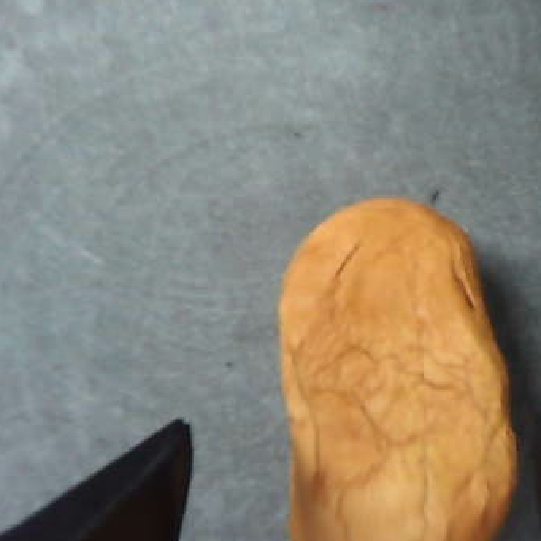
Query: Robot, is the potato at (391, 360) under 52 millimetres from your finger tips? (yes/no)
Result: yes
